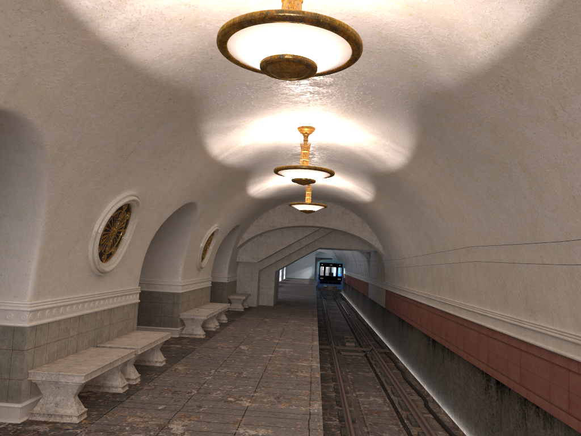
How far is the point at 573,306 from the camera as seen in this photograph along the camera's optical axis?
501 centimetres

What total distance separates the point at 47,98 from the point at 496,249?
570 centimetres

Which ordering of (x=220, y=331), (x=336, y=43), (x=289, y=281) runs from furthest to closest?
(x=289, y=281), (x=220, y=331), (x=336, y=43)

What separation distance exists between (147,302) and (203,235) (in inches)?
83.1

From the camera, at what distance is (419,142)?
705 centimetres

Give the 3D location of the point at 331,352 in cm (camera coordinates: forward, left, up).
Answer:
(1598, -131, -428)

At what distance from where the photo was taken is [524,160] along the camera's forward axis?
5.02m

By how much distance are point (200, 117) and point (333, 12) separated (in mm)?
2731

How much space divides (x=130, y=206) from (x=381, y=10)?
4532mm

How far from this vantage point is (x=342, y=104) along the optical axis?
6.89m

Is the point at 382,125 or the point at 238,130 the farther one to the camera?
the point at 238,130

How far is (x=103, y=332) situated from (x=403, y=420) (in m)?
5.75

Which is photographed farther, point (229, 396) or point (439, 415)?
point (439, 415)

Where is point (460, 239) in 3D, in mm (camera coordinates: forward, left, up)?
(8310, -2816, -351)

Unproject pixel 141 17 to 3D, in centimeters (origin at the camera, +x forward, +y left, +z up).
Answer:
(404, 120, 161)

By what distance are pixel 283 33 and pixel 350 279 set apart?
33370mm

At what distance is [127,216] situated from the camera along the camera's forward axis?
725 centimetres

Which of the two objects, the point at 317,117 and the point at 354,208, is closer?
the point at 317,117

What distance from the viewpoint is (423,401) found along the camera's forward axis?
10688 millimetres

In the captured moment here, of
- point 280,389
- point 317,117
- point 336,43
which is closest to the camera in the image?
point 336,43

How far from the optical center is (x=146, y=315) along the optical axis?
11207 mm

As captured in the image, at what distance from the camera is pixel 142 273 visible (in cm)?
1130

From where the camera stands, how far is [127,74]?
15.5ft
